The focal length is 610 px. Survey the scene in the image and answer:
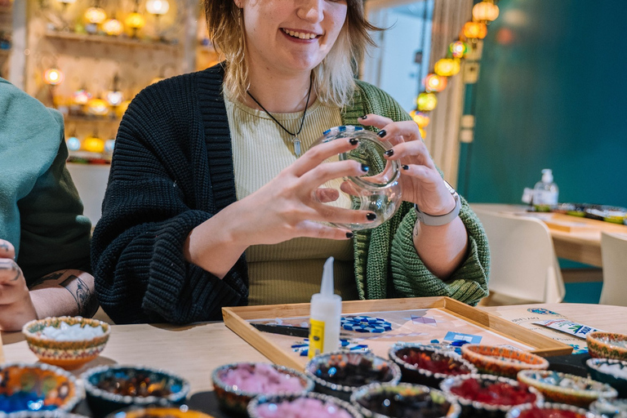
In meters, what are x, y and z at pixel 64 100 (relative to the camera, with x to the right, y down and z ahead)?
(-2.31, -1.00, 5.67)

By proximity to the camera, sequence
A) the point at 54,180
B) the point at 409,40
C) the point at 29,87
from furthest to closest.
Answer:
the point at 409,40 → the point at 29,87 → the point at 54,180

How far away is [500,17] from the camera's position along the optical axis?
5293 mm

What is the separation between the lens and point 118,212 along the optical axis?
116 centimetres

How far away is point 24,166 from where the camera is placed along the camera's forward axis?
1164mm

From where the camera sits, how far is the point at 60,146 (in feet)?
4.26

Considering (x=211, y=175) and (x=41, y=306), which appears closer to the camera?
(x=41, y=306)

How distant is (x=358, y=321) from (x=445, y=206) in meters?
0.31

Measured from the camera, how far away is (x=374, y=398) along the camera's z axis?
64 centimetres

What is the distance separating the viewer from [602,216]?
3.16 m

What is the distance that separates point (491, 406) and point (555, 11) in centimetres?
464

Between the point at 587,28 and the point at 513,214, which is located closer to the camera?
the point at 513,214

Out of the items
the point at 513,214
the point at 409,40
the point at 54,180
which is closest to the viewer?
the point at 54,180

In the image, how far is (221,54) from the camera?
1.51 meters

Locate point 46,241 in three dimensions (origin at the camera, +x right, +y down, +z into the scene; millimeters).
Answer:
(-540, 65, 1242)

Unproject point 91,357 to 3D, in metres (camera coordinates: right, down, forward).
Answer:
(-0.27, 0.18, 0.74)

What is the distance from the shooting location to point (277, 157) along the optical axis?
1435 mm

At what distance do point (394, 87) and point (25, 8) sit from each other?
3.68 meters

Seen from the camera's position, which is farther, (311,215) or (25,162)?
(25,162)

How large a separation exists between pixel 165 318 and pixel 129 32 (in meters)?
5.20

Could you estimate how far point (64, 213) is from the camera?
1.28 meters

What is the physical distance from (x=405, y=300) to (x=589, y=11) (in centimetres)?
385

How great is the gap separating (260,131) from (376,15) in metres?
5.46
